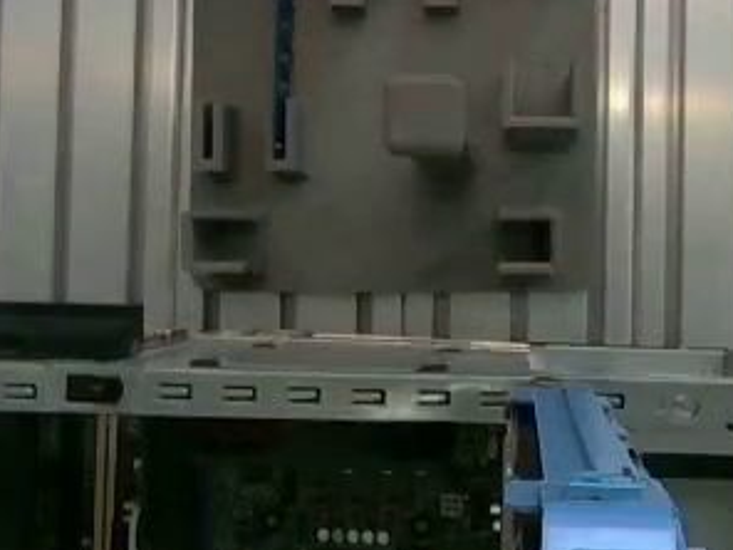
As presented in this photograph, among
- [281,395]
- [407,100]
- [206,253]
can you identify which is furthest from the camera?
[206,253]

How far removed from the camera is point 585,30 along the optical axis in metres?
0.49

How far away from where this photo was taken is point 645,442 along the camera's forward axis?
0.33 meters

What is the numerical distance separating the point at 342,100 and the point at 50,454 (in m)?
0.23

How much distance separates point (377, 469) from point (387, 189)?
0.14 metres

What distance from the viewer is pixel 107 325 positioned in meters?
0.38

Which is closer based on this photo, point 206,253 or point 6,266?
point 206,253

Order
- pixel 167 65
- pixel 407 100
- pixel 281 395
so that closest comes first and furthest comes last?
1. pixel 281 395
2. pixel 407 100
3. pixel 167 65

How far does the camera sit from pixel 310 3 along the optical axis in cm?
51.2

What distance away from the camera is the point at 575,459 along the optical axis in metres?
0.16

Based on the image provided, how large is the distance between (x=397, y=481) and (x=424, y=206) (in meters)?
0.14

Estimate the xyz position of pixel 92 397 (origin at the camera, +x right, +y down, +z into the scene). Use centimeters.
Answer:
(-9.2, 4.2, 35.5)

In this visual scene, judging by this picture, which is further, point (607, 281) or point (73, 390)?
point (607, 281)

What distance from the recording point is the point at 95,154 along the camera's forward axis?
53.9 cm

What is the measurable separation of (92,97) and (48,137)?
3.1cm

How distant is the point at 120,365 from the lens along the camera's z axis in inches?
13.96

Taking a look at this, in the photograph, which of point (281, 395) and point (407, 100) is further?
point (407, 100)

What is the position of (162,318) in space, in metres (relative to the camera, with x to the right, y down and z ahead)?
(-0.104, 0.022, 0.534)

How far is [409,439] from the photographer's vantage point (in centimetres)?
49.3

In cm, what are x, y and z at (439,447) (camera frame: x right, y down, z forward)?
(3.7, 8.5, 49.0)

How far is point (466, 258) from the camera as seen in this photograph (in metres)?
0.50

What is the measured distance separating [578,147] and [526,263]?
0.08 meters

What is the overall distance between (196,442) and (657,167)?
27.0 cm
